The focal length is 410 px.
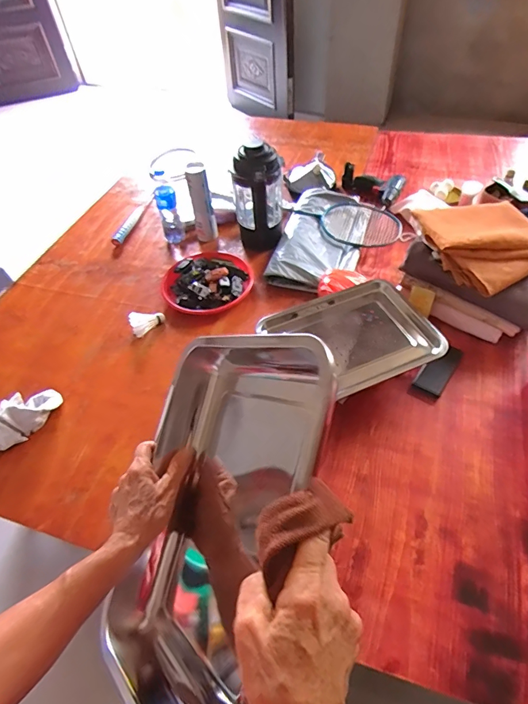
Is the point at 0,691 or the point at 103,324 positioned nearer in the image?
the point at 0,691

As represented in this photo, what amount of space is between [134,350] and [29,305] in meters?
0.384

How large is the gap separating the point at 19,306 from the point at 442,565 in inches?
47.93

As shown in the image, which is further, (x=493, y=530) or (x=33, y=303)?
(x=33, y=303)

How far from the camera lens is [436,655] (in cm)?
62.3

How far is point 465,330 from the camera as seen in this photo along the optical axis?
3.223 feet

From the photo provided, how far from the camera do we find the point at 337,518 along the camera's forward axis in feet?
0.919

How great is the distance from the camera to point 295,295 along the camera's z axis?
1.157 meters

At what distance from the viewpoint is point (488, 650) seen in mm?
621

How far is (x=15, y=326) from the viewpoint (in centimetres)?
112.3

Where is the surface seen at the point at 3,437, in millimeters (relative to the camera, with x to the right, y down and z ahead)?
(-542, 178, 865)

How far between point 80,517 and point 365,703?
94.6cm

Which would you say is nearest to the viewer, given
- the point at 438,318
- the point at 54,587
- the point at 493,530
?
the point at 54,587

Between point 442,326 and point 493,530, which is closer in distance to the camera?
point 493,530

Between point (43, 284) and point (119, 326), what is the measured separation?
1.091ft

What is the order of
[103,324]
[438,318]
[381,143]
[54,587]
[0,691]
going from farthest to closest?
1. [381,143]
2. [103,324]
3. [438,318]
4. [54,587]
5. [0,691]

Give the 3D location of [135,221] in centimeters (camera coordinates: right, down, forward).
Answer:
(-43.9, -44.6, 141.5)

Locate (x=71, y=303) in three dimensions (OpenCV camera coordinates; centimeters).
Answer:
(-54.4, -13.7, 117.0)

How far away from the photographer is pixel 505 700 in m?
0.582

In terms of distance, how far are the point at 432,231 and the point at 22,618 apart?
96.7 centimetres

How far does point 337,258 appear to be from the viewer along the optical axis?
1.206 metres

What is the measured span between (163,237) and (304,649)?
1.295m

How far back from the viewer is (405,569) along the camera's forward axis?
2.290 ft
